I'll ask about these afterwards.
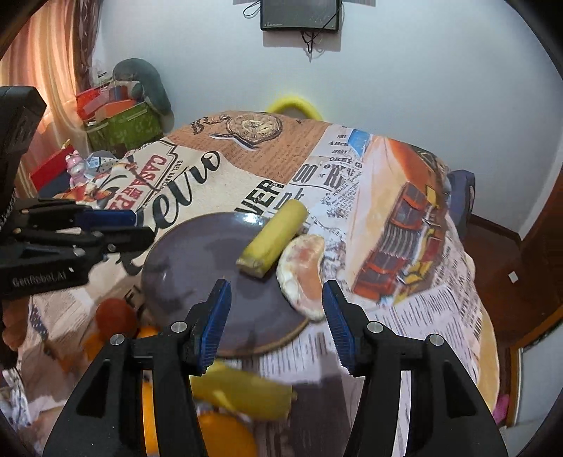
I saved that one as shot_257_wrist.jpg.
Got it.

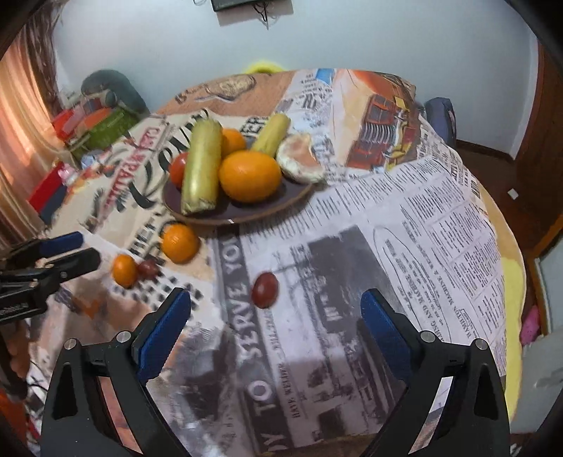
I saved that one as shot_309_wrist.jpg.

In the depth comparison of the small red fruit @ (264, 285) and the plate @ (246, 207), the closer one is the small red fruit.
